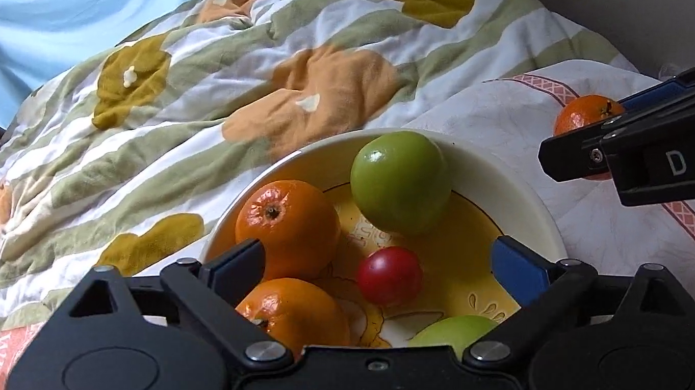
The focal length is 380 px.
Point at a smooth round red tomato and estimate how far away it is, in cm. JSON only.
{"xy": [388, 277], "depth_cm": 18.0}
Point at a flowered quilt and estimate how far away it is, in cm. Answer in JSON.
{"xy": [354, 26], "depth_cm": 64.0}
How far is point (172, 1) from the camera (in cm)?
111.9
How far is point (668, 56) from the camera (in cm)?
58.1
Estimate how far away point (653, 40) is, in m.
0.60
